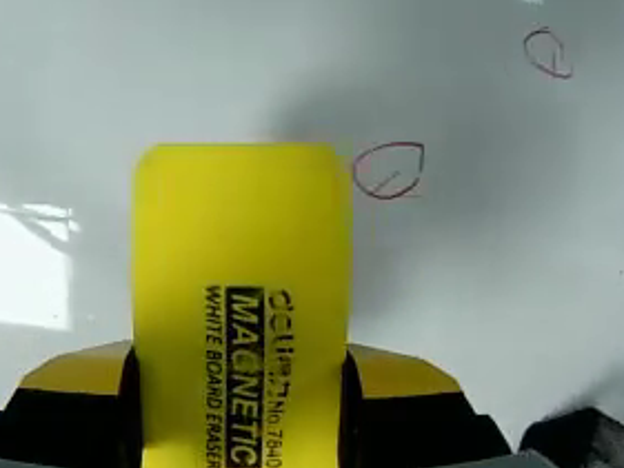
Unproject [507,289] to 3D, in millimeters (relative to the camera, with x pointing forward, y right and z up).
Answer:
(246, 109, -34)

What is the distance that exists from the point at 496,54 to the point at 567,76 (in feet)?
0.18

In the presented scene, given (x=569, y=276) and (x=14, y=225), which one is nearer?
(x=14, y=225)

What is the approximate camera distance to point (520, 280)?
0.25 meters

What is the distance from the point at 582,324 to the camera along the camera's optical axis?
26.5 cm

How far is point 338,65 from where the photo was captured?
0.683ft

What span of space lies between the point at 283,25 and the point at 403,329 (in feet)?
0.53

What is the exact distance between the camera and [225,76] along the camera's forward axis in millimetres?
198

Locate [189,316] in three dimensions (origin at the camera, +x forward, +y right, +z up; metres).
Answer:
(0.092, -0.024, -0.017)

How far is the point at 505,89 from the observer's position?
0.752ft

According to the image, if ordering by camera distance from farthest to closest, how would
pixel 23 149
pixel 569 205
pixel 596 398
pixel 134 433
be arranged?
pixel 596 398, pixel 569 205, pixel 23 149, pixel 134 433

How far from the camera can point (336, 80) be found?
0.21m

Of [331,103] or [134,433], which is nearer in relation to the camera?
[134,433]

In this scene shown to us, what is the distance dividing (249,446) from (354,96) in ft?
0.54

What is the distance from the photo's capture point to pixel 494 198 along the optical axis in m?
0.24

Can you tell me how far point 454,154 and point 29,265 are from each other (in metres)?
0.21

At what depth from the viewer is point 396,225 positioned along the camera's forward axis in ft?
0.74

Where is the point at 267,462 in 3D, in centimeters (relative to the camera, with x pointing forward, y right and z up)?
(9.4, -0.8, -5.0)

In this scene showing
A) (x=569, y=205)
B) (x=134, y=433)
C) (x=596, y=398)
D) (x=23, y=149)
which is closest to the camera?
(x=134, y=433)

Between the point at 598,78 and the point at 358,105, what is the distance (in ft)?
0.55

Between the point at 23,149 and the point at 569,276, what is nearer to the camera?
the point at 23,149

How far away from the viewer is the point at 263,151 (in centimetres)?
9.7

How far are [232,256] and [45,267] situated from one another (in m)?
0.14
